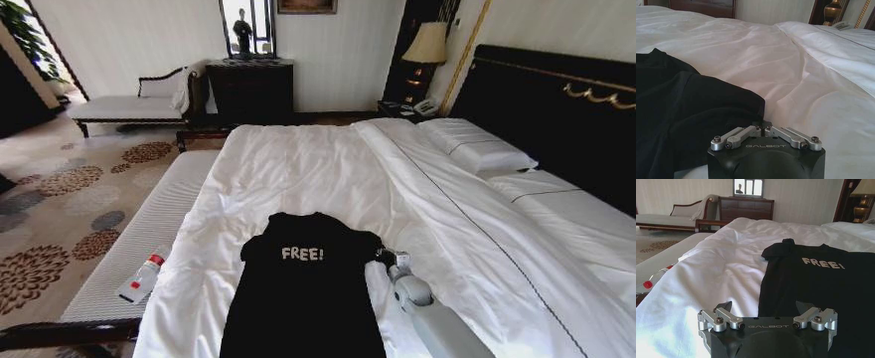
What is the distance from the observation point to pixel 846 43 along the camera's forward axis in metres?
0.558

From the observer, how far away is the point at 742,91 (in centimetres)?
24.5

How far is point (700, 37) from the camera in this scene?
1.918ft

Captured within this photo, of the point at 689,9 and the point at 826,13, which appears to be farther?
the point at 689,9

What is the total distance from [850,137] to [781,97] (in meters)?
0.123

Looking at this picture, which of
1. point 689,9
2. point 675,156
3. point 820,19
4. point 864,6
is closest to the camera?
point 675,156

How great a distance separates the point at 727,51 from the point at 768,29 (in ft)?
1.853

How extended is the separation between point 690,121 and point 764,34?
67.2 centimetres

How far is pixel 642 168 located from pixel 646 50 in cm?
36.4

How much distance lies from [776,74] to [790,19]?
3.107 metres

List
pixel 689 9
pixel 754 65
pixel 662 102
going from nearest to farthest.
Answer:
pixel 662 102
pixel 754 65
pixel 689 9

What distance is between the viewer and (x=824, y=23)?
6.374 feet

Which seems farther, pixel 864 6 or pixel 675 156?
pixel 864 6

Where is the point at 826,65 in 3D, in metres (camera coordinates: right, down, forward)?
(0.253, -0.086, 0.502)

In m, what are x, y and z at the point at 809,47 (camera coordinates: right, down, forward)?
(0.261, -0.200, 0.674)

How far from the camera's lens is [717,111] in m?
0.208

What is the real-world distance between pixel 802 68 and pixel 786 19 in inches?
117.21

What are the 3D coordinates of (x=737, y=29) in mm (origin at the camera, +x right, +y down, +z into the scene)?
(-95, -363, 860)

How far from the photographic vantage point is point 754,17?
3.007 meters

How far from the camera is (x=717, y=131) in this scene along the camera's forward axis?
19.5 cm

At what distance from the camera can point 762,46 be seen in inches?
22.86

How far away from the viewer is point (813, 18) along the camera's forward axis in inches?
114.86

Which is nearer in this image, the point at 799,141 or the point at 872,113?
the point at 799,141
